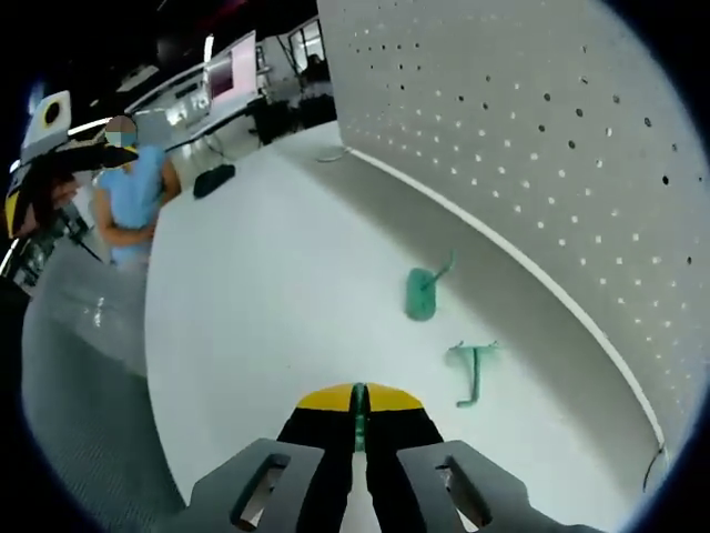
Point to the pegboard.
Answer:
(554, 144)

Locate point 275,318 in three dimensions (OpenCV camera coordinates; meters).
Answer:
(-0.070, 0.036, 0.187)

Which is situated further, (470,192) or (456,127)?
(470,192)

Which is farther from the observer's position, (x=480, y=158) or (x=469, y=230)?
(x=469, y=230)

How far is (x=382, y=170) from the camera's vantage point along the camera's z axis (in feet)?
1.023

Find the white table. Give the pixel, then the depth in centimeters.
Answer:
[255, 300], 20.1 centimeters

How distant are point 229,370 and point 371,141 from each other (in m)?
0.329

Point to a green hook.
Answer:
(357, 412)

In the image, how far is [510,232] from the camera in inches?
7.42

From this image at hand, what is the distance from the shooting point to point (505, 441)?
4.16 inches

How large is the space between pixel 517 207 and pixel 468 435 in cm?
18.6

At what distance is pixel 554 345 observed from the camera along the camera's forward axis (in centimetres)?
13.8

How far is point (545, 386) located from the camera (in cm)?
12.1

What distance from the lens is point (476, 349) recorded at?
14.3 centimetres

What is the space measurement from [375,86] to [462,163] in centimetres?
14.8

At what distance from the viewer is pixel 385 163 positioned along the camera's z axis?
30.5 cm

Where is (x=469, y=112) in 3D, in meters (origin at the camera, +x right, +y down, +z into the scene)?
(0.095, -0.140, 0.151)

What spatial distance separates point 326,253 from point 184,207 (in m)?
0.360

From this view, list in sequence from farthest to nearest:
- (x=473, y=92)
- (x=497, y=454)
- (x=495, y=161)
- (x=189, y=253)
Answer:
(x=189, y=253) → (x=495, y=161) → (x=473, y=92) → (x=497, y=454)

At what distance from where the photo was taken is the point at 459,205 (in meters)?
0.233
